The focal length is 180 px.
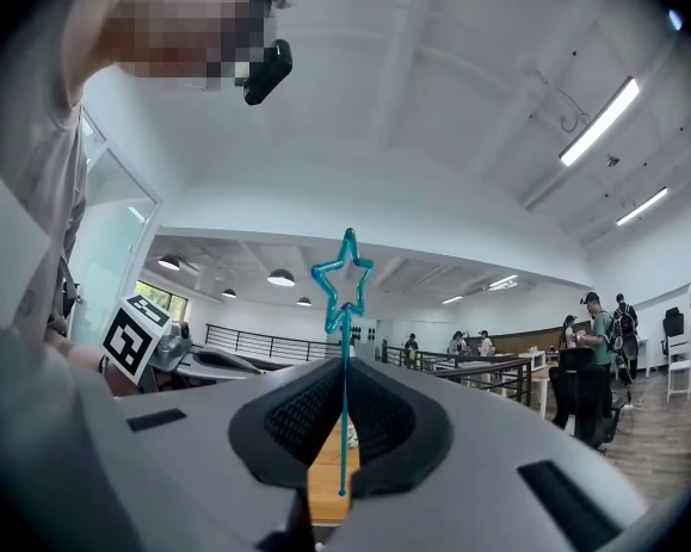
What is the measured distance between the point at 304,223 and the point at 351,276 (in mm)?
5300

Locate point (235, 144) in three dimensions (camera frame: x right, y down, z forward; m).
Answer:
(-1.601, -1.902, 2.036)

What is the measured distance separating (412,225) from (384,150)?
130.8cm

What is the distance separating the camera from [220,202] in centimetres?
176.1

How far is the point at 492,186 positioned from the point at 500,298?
4121mm

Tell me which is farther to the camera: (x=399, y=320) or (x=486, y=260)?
(x=399, y=320)

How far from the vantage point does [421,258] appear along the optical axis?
188.7cm

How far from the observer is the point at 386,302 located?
24.422ft

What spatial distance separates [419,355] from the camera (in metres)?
4.769

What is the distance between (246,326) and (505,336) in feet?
30.196

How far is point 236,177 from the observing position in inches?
74.40

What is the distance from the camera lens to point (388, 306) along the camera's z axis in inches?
291.17

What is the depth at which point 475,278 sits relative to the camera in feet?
17.009

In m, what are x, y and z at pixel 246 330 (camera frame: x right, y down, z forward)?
(-4.006, 2.229, 6.636)

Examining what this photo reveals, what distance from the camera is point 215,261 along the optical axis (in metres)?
5.539

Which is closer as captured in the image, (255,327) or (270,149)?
(270,149)

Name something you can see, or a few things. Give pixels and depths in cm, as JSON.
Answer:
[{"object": "star", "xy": [344, 278], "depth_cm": 704.4}]

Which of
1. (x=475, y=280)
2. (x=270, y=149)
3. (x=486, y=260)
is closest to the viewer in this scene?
(x=486, y=260)
